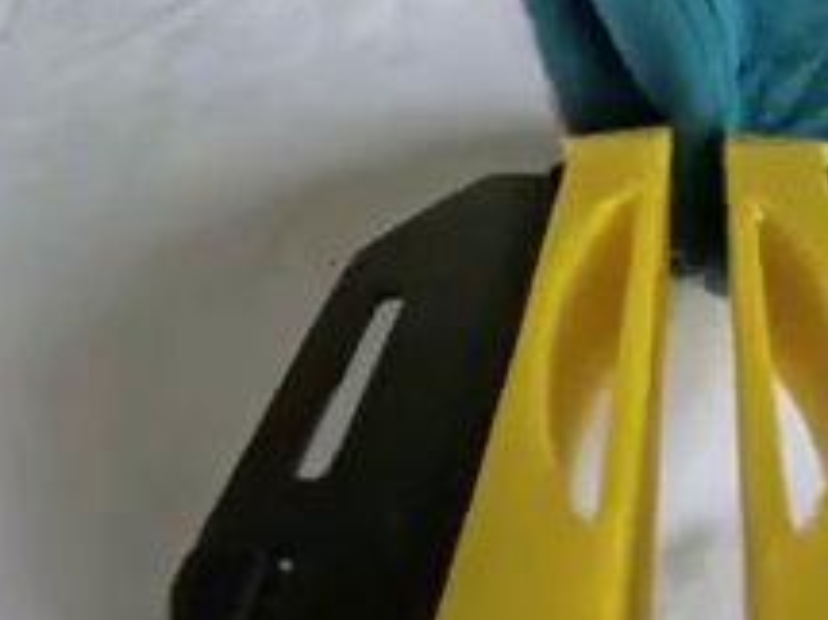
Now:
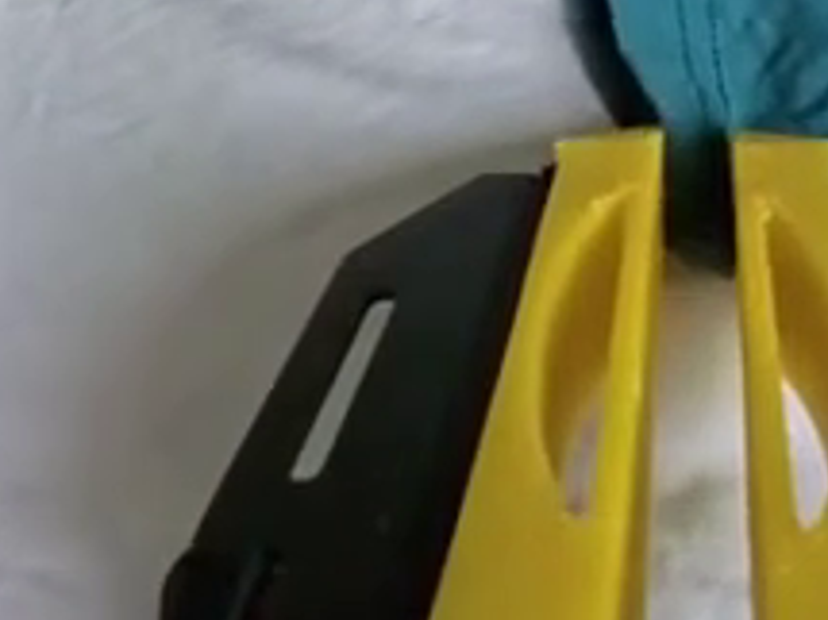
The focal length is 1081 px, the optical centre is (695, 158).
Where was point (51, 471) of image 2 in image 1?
[21, 544]
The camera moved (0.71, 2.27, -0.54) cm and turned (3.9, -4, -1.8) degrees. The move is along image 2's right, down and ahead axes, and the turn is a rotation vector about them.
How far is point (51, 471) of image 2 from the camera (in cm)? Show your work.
Same point in image 1: (21, 544)
Lens distortion: too large to triangulate
Depth ≈ 20.0 cm
